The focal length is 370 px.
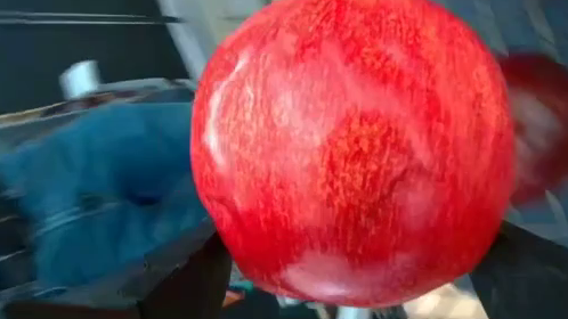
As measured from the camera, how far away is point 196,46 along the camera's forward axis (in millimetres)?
2216

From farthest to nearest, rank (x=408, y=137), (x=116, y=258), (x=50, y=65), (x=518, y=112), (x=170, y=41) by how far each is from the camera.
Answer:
(x=170, y=41) → (x=50, y=65) → (x=116, y=258) → (x=518, y=112) → (x=408, y=137)

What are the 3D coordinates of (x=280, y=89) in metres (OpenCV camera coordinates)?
(-0.001, -0.014, 0.072)

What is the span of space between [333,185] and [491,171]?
3.2 cm

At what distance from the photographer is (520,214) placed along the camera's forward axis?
0.792 ft

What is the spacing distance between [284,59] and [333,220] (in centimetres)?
3.3

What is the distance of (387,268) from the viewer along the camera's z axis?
0.074 metres

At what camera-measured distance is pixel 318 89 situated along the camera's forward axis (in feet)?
0.230

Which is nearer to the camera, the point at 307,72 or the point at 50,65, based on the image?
the point at 307,72

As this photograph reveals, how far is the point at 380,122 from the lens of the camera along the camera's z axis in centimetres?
6.8

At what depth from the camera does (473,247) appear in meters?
0.075

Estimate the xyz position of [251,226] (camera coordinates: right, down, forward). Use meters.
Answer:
(-0.007, 0.014, 0.077)

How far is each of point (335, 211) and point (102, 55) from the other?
2.208m

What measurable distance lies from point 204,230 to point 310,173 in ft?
0.110

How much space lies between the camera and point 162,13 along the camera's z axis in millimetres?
2265

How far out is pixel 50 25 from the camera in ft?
6.121

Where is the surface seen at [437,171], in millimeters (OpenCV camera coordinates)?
(29, 2, 69)

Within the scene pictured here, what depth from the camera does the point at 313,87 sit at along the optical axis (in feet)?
0.231

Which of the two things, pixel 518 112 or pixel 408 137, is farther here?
pixel 518 112

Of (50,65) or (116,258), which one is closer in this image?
(116,258)

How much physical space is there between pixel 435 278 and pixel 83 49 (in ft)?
7.248

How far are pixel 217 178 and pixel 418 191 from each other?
41 mm

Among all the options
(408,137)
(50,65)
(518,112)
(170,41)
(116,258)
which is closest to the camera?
(408,137)
